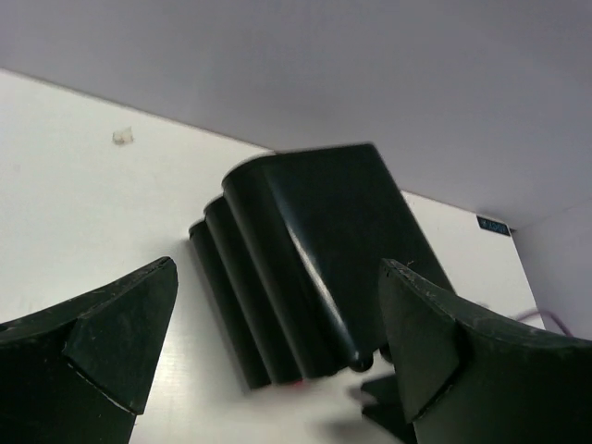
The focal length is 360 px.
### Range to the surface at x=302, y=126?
54.0 cm from the camera.

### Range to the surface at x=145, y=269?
12.5 cm from the camera.

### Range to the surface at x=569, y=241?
77.8 cm from the camera.

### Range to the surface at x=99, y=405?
9.0 cm from the camera.

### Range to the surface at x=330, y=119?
53.0 cm from the camera.

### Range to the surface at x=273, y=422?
40.4 cm from the camera.

